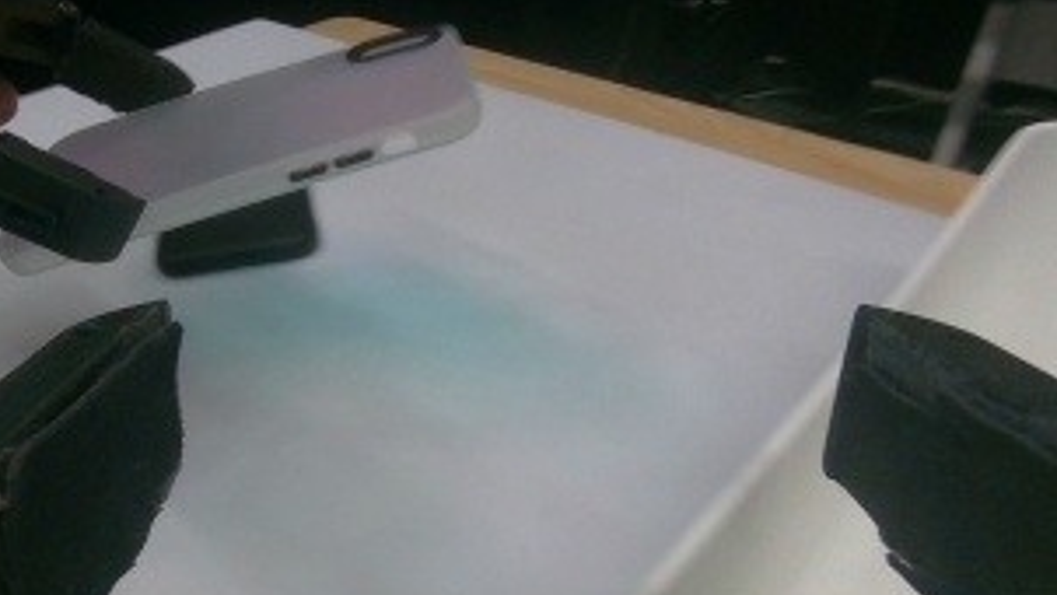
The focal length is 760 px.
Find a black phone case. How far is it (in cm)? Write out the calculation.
Position in the image: (232, 232)
Edge pixels: (158, 263), (313, 221)
Size in pixels = sqrt((313 - 158)**2 + (263 - 221)**2) = 161 px
Actual size ~ 7.5 cm
Depth = focal length * actual size / size in pixels = 760 * 7.5 / 161 = 35.4 cm
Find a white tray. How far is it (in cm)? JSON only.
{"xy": [1016, 232], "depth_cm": 24.1}
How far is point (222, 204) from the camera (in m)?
0.21
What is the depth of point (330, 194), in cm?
41.6
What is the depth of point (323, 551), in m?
0.23
